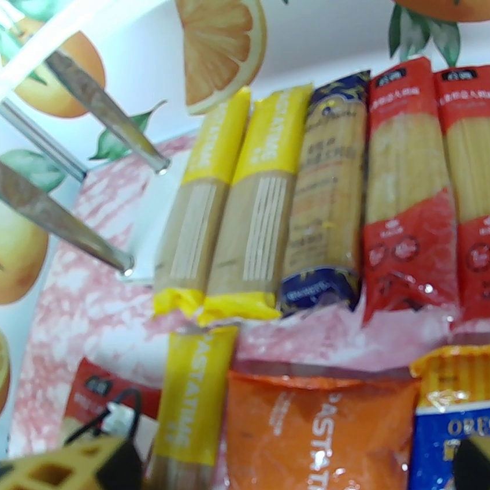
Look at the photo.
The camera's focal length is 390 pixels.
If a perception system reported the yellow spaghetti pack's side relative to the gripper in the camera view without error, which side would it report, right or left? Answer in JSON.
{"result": "left"}
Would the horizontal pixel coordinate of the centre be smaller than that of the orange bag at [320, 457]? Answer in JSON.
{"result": "yes"}
